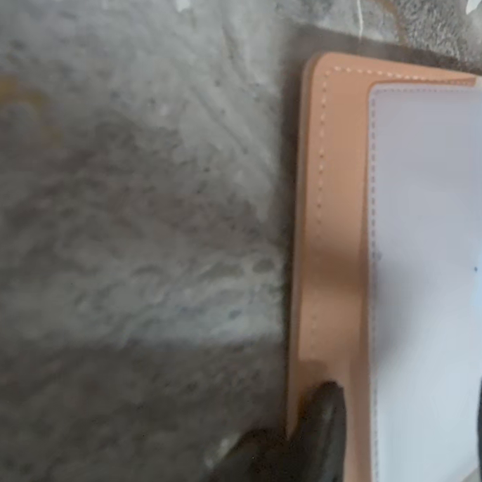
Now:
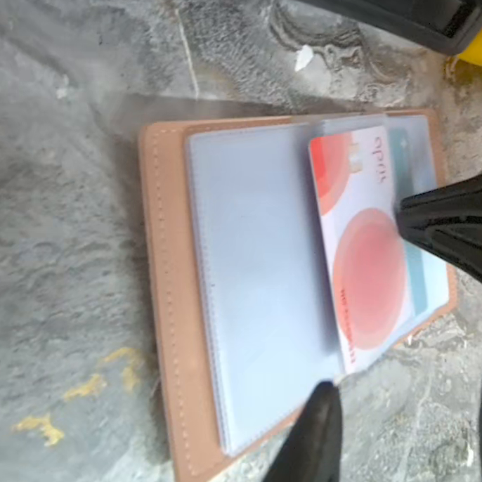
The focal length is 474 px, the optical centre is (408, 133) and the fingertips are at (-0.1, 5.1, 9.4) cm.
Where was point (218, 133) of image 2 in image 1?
[409, 88]
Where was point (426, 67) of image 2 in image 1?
out of view
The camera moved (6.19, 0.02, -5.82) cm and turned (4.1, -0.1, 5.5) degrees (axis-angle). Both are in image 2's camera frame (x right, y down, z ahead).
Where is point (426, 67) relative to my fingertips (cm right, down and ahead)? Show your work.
Match in image 1: out of view, so can't triangulate
Depth by eye ≈ 27.0 cm
Right of the camera ≈ 1.0 cm
Down from the camera ≈ -3.5 cm
From the fingertips = (right, down, depth) - fingertips = (1.0, -3.5, 27.0) - (-0.1, 5.1, 9.4) = (1.1, -8.6, 17.6) cm
Between the fingers? no
